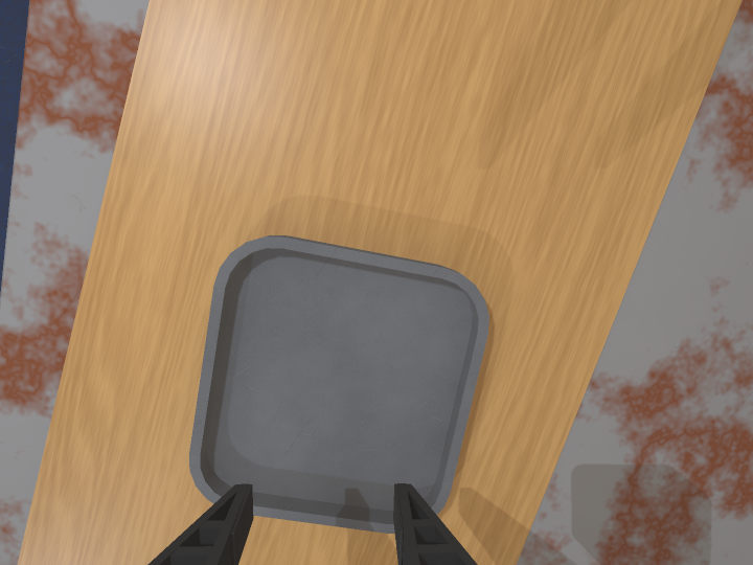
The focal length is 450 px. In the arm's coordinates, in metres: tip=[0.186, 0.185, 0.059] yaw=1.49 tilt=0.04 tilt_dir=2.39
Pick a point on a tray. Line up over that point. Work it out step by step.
Tray: pixel (335, 381)
Spot straight below the gripper: (332, 397)
Gap right in the image ≈ 0.001 m
Gap up in the image ≈ 0.008 m
Image right, in the arm's axes = (cos(yaw), sin(yaw)) = (cos(1.49), sin(1.49)) = (0.081, 0.997)
Image up, in the arm's axes = (-sin(yaw), cos(yaw)) = (-0.997, 0.081)
Move = gap right × image right + gap up × image up = 0.001 × (0.081, 0.997) + 0.008 × (-0.997, 0.081) = (-0.008, 0.002) m
Target = tip + move = (0.186, 0.185) + (-0.008, 0.002) = (0.178, 0.187) m
Length of the move = √((-0.008)² + 0.002²) = 0.008 m
Lined up before the move (within 0.02 m)? 0.008 < 0.02, so yes
